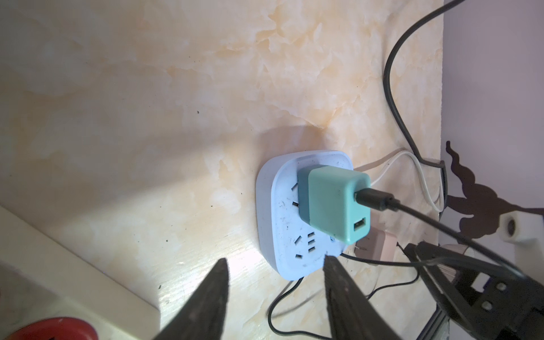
what's the forward distance to the teal adapter at (333, 203) from the fingertips along the approach axis
Give it in cm. Tell me briefly.
Approx. 3 cm.

If the gripper were to line up with the teal adapter at (333, 203), would it shift left or right? Tell me briefly.
The teal adapter at (333, 203)? right.

